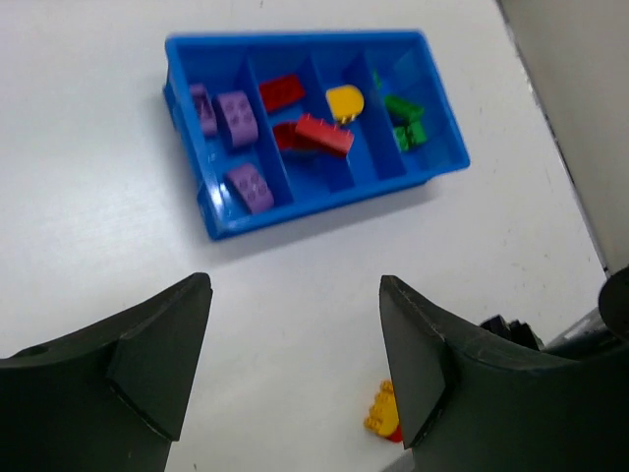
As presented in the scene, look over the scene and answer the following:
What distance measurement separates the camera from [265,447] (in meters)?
0.414

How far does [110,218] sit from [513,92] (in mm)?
721

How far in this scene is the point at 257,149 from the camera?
0.459 meters

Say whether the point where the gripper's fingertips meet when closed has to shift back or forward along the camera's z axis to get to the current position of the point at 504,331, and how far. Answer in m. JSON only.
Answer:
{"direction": "forward", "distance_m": 0.207}

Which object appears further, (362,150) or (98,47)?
(362,150)

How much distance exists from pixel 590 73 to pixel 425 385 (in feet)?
2.973

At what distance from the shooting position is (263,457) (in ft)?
1.350

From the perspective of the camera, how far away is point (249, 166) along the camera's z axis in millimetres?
444

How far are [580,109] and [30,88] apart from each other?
923 millimetres

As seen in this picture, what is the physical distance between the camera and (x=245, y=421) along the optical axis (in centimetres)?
41.0

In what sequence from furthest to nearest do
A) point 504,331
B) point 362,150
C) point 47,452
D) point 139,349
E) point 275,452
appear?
point 362,150 > point 275,452 > point 504,331 > point 139,349 > point 47,452

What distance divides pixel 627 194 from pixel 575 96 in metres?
0.219

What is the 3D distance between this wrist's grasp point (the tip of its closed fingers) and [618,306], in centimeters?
23.5

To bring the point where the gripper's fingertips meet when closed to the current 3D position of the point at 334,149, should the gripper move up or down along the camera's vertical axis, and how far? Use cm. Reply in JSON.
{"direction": "up", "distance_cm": 11.6}

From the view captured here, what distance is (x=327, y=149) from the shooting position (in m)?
0.434

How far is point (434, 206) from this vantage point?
1.910 feet

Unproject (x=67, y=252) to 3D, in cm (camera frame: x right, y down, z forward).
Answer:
(-23.3, 1.2, 37.1)

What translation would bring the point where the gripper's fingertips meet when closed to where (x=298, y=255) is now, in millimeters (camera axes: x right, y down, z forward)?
(-5, 2, 323)

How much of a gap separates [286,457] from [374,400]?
0.128 meters

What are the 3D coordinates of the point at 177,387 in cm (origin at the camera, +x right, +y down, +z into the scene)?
(-3.9, 4.4, 11.5)

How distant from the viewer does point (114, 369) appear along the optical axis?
0.256ft

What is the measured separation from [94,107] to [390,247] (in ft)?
1.291

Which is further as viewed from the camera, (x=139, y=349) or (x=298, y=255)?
(x=298, y=255)

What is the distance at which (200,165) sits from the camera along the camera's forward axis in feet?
1.179

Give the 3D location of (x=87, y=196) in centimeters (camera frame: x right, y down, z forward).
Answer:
(-22.2, -4.4, 38.8)

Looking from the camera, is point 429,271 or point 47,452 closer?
point 47,452

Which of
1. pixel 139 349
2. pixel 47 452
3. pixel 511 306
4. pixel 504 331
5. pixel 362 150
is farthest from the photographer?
pixel 511 306
